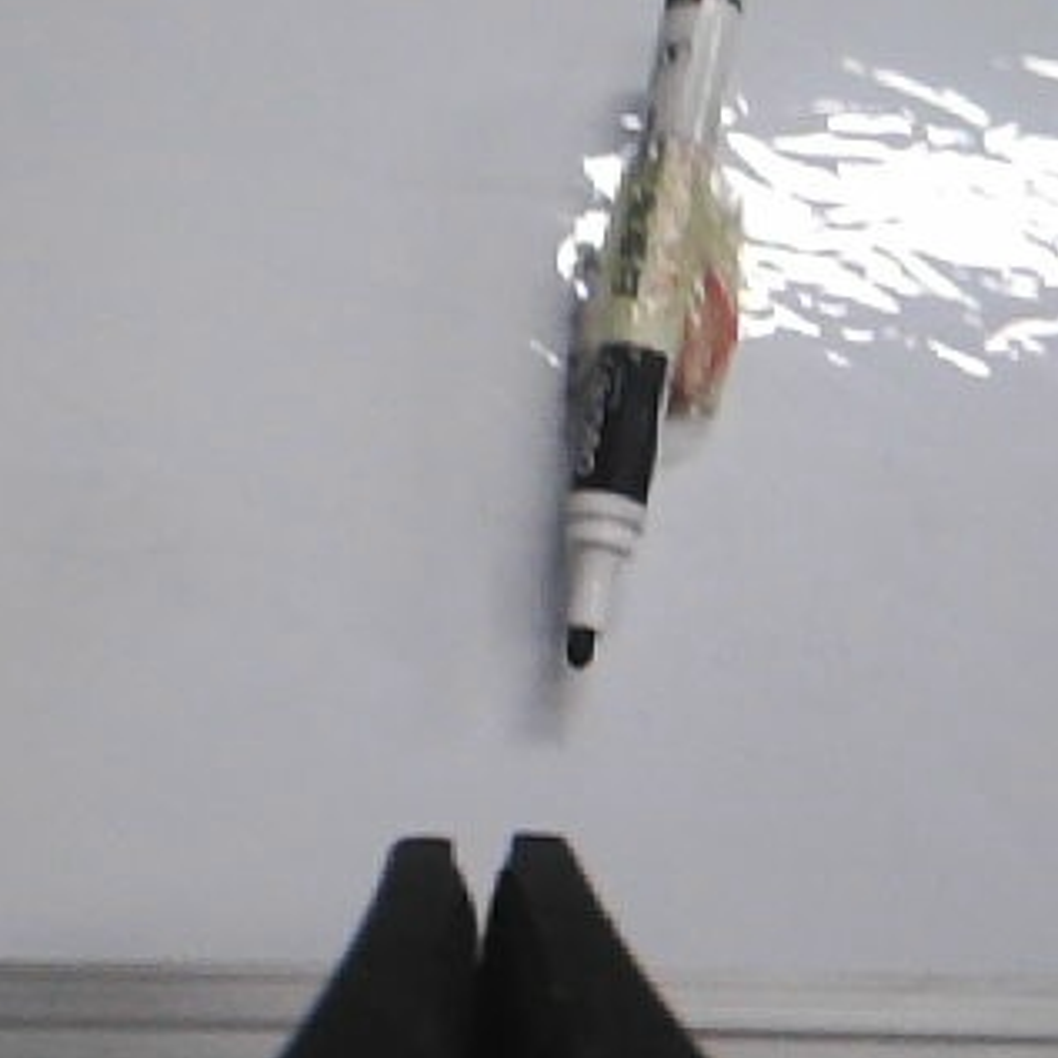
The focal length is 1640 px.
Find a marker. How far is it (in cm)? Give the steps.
Location: (645, 302)
Endpoints: (593, 297), (684, 319)
Size in the image = √((684 - 593)² + (319 - 297)²) = 94 px
Real size ≈ 1.7 cm
Distance from the camera = focal length · real size / size in the image = 1640 · 1.7 / 94 = 29.7 cm
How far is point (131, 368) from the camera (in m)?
0.317
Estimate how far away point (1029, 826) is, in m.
0.293
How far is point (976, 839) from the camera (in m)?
0.292
